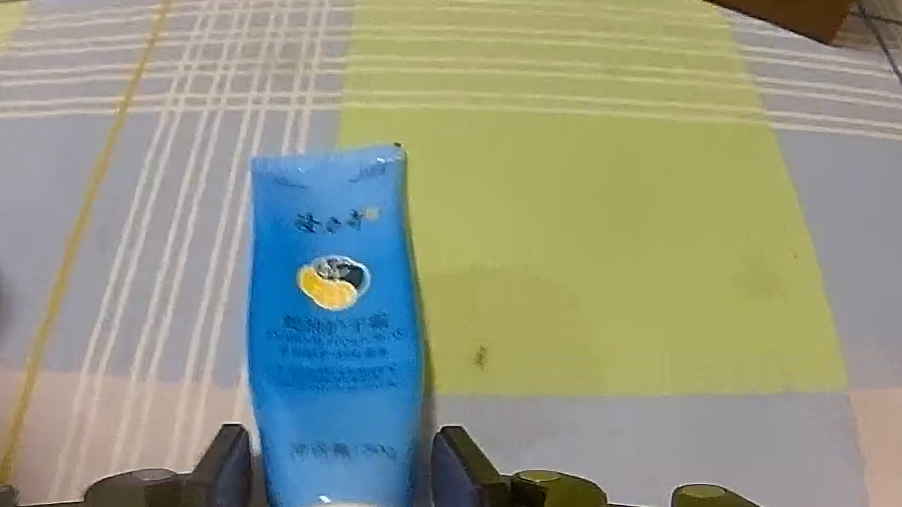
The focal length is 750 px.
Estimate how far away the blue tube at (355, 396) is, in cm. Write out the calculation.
Real size ≈ 3.6 cm
Edge pixels: (251, 406), (429, 390)
Size in pixels = √((429 - 251)² + (406 - 390)²) = 179 px
Distance from the camera = focal length × real size / size in pixels = 750 × 3.6 / 179 = 15.1 cm
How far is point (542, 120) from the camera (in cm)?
23.4
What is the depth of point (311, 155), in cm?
21.6
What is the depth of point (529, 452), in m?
0.173
